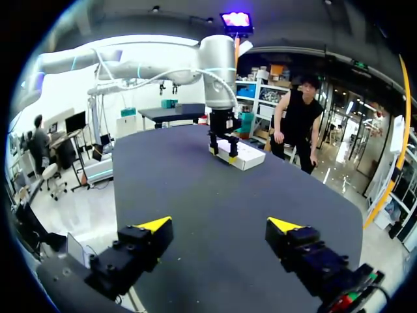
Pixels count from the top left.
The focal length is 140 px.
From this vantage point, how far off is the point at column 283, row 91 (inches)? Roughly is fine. about 89 in
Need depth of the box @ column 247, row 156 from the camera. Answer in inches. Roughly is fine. about 20 in
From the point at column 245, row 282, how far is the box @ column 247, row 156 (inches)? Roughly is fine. about 16 in
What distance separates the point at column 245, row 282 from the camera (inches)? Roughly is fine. about 7 in
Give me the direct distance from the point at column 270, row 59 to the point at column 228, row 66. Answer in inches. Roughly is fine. about 141 in
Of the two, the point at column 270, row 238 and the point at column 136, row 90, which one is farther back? the point at column 136, row 90
